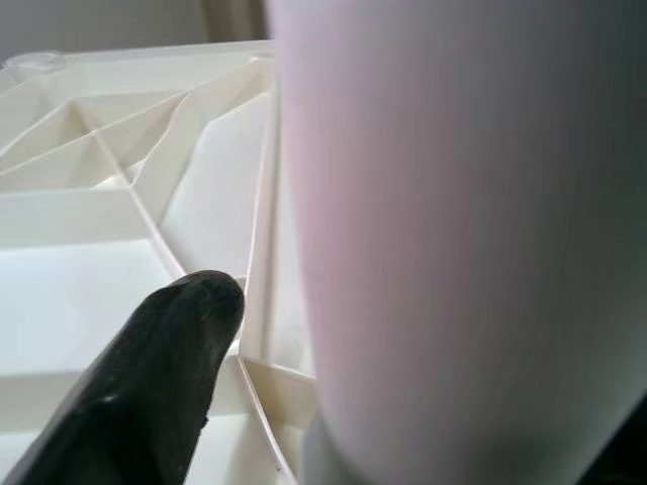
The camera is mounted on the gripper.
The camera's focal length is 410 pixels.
At what distance from the camera does the spot at pixel 177,304 appear? Answer in a sentence.
The spot at pixel 177,304 appears at a camera distance of 75 millimetres.
What's the depth of the spot at pixel 194,324 in this frame? Answer in a sentence.
The spot at pixel 194,324 sits 74 millimetres from the camera.
Could you estimate how far the spot at pixel 566,47 is from the camera? Answer in a sentence.
From the lens, the spot at pixel 566,47 is about 80 millimetres away.
What's the range from the camera to the spot at pixel 78,388? Answer in a sentence.
The spot at pixel 78,388 sits 74 millimetres from the camera.
Need depth of the spot at pixel 539,84 from the camera. Answer in a sentence.
Along the camera's viewing axis, the spot at pixel 539,84 is 90 millimetres out.
How far is the spot at pixel 193,317 away from the spot at pixel 78,388? Answer in a sentence.
distance from the spot at pixel 193,317 to the spot at pixel 78,388 is roughly 25 millimetres
Need depth of the spot at pixel 604,190 from the camera. Answer in a sentence.
The camera is separated from the spot at pixel 604,190 by 89 millimetres.
What depth would a depth sensor at the camera report for the spot at pixel 193,317? Answer in a sentence.
The distance from the camera to the spot at pixel 193,317 is 75 millimetres.
